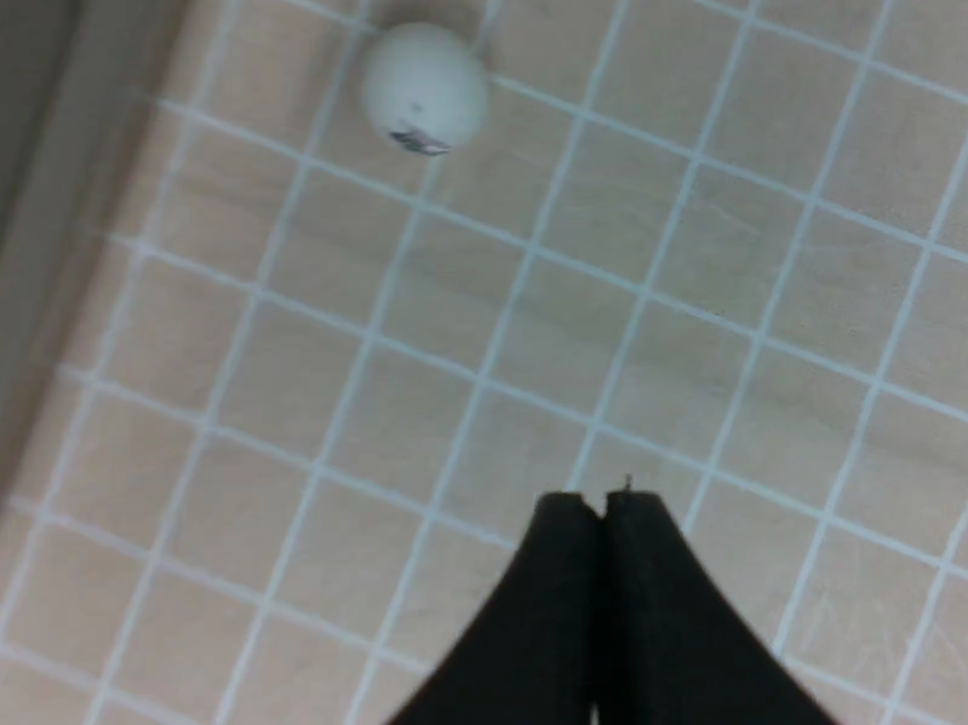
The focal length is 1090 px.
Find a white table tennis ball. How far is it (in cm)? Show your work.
Pixel: (423, 79)
Opposite edges: (415, 152), (437, 25)
Size in pixels = √((437 - 415)² + (152 - 25)²) = 129 px
True size ≈ 3.8 cm
Distance from the camera = focal length × true size / size in pixels = 1090 × 3.8 / 129 = 32.1 cm
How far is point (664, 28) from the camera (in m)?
0.36
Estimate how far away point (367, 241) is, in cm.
35.7
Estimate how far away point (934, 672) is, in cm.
34.7
